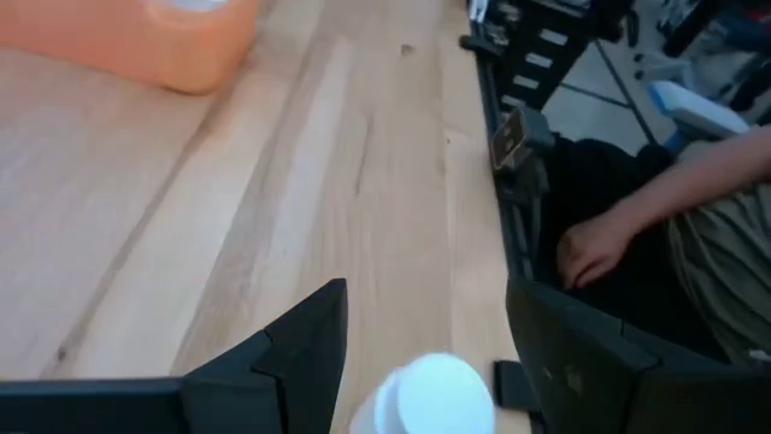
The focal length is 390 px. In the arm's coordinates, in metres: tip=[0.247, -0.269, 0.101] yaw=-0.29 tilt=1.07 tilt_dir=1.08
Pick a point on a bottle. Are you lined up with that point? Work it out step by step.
Bottle: pixel (428, 396)
Going straight down, the gripper lands at: (333, 394)
Gap right in the image ≈ 0.012 m
Gap up in the image ≈ -0.019 m
Image right, in the arm's axes = (cos(yaw), sin(yaw)) = (cos(-0.29), sin(-0.29)) = (0.958, -0.286)
Image up, in the arm's axes = (-sin(yaw), cos(yaw)) = (0.286, 0.958)
Move = gap right × image right + gap up × image up = 0.012 × (0.958, -0.286) + (-0.019) × (0.286, 0.958) = (0.006, -0.022) m
Goal = tip + move = (0.247, -0.269) + (0.006, -0.022) = (0.253, -0.291) m
Length of the move = √(0.006² + (-0.022)²) = 0.023 m
Lined up (within 0.02 m)? 0.023 ≥ 0.02, so no
